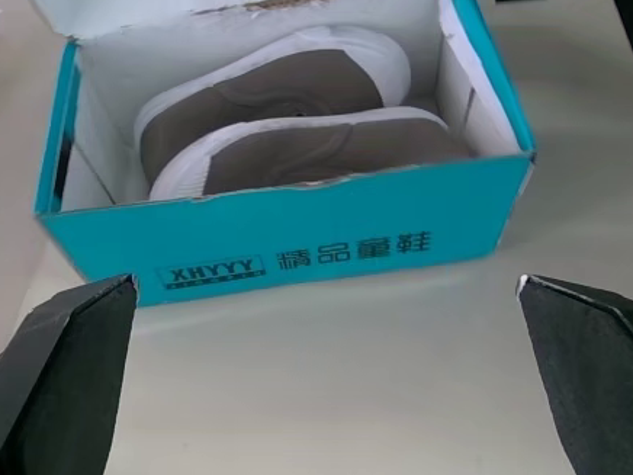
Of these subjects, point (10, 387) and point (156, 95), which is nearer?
point (10, 387)

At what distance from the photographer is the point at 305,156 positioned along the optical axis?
0.258m

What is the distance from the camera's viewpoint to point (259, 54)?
0.928 feet

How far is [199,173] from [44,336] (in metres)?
0.183

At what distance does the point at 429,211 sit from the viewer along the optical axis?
0.234m

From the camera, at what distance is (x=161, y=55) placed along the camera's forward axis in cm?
29.7

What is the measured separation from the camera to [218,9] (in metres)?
0.284

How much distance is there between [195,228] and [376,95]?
11.7cm

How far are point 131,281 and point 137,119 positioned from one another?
0.219 metres

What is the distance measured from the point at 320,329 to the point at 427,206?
7.2 centimetres

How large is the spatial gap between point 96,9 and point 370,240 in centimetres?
18.3

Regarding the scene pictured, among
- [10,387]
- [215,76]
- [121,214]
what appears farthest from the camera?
[215,76]

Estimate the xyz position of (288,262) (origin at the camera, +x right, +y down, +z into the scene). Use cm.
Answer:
(-1.3, 1.1, 25.4)

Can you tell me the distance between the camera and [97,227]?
220mm

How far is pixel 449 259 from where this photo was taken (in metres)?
0.266

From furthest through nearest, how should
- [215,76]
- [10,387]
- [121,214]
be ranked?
[215,76] > [121,214] > [10,387]

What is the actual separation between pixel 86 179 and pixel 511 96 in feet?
0.618

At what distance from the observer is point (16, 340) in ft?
0.229

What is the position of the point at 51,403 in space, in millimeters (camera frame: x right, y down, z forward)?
(-31, 19, 63)

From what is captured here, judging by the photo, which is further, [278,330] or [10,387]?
[278,330]

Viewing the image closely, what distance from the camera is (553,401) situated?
0.094 metres

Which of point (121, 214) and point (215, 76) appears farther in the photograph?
point (215, 76)

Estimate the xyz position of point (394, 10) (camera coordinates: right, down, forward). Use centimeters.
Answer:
(3.8, -11.2, 29.2)
